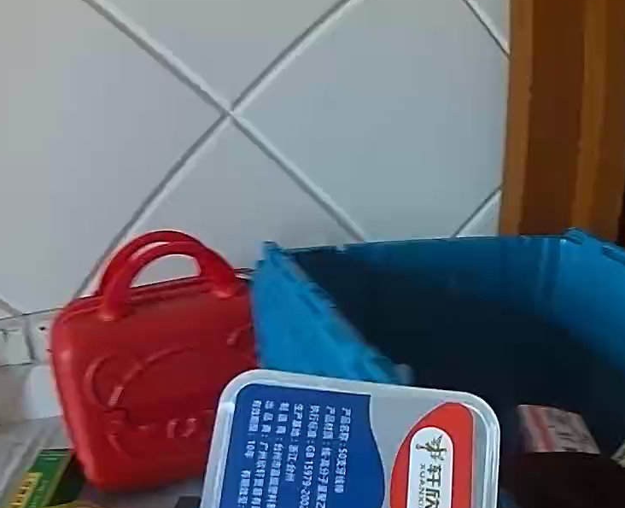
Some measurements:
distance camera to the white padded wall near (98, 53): 65.6 cm
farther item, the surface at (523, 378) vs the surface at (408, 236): The surface at (408, 236)
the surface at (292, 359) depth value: 37.8 cm
